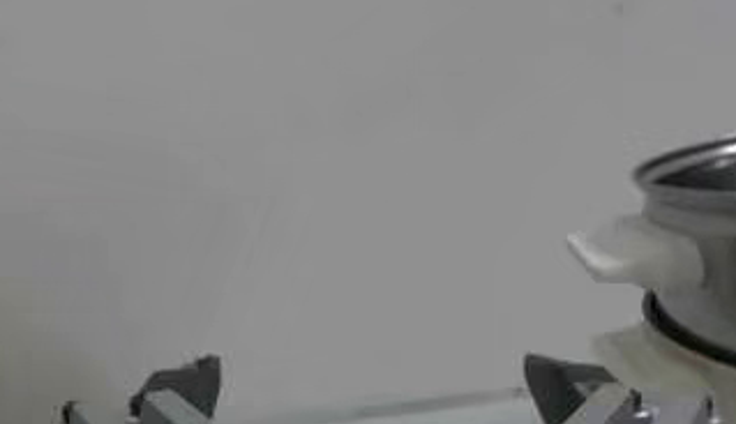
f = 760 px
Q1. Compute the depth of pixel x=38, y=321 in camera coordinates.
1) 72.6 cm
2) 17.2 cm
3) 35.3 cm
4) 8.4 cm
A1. 1) 72.6 cm

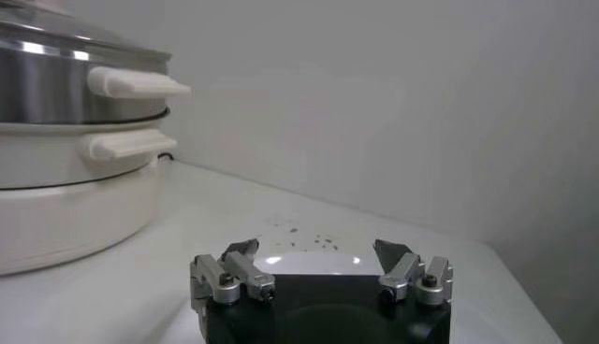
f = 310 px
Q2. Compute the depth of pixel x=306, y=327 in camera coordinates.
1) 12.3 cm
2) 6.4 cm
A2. 1) 12.3 cm

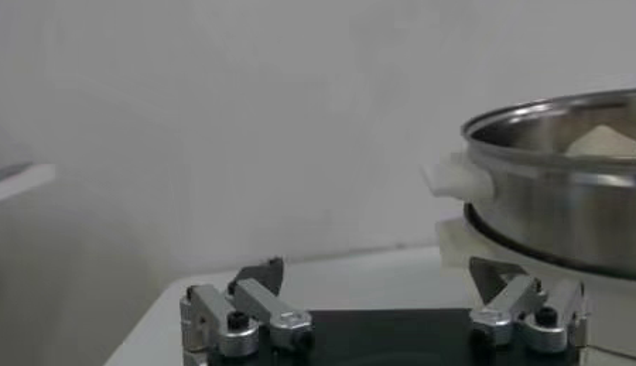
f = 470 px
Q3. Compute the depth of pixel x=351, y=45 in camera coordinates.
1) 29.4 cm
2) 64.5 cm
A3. 2) 64.5 cm

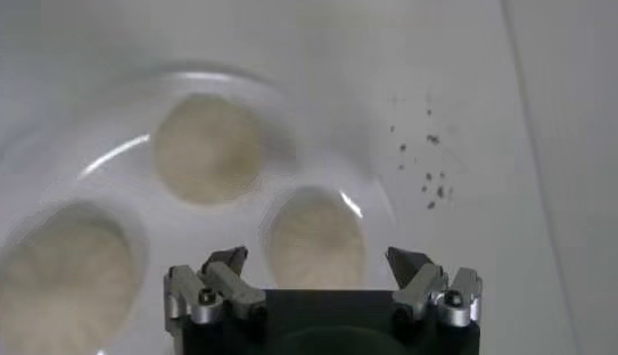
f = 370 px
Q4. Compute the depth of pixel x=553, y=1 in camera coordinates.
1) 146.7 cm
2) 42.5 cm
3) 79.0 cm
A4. 2) 42.5 cm

